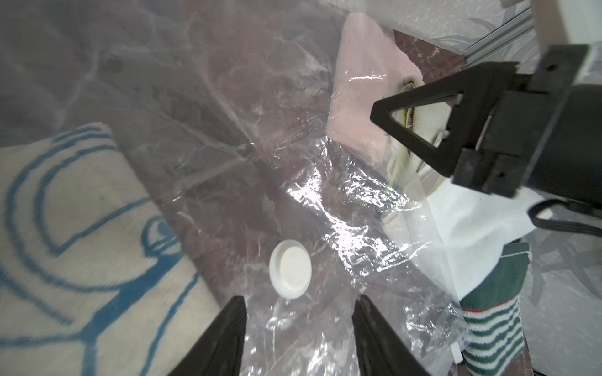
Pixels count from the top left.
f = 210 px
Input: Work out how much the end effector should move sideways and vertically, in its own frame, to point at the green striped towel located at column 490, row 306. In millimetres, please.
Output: right by 292 and down by 210
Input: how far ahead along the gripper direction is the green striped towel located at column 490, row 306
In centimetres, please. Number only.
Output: 14.6
